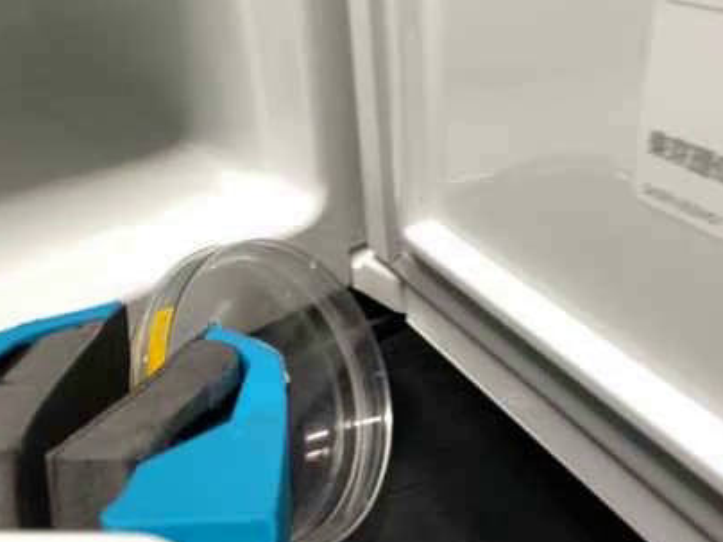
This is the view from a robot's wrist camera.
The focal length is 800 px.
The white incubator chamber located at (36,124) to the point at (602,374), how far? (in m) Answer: approximately 0.272m
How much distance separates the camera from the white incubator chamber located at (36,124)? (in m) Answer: approximately 0.349m
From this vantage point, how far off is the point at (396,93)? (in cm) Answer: approximately 21.8cm
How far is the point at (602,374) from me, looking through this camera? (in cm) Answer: approximately 17.6cm
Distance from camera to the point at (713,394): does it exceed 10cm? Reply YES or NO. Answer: YES
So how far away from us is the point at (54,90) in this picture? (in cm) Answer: approximately 38.3cm
